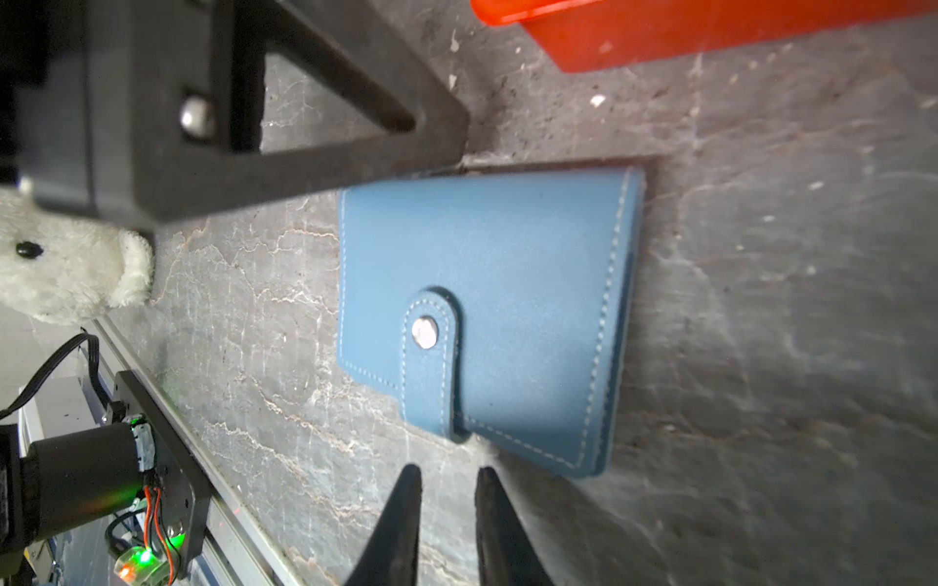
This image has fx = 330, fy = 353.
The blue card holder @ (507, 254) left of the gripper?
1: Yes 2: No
2
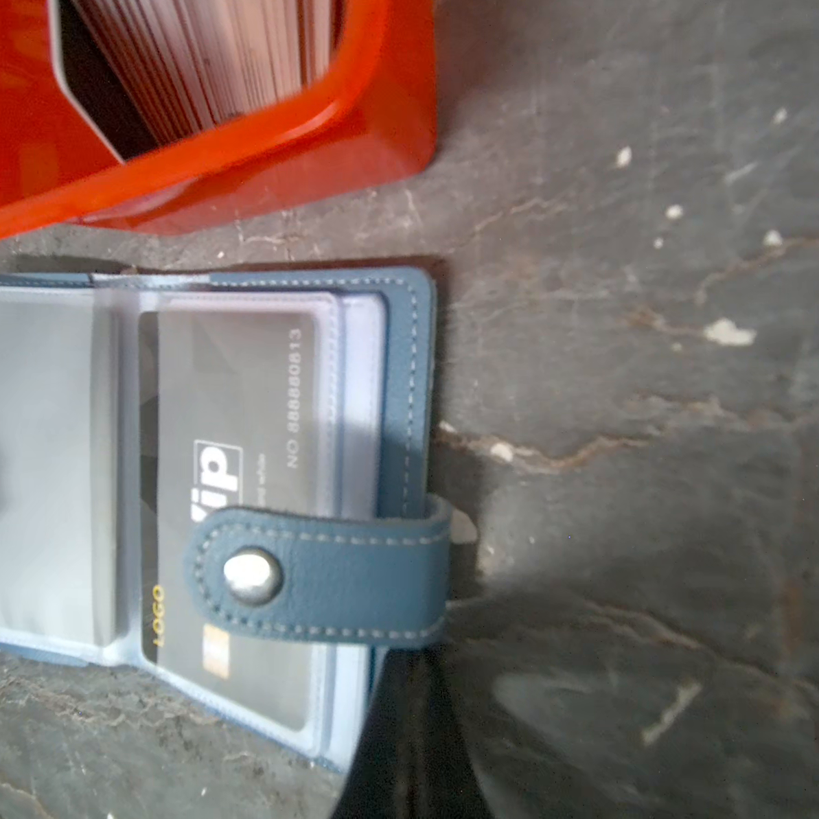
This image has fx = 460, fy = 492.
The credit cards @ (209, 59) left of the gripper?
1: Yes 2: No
1
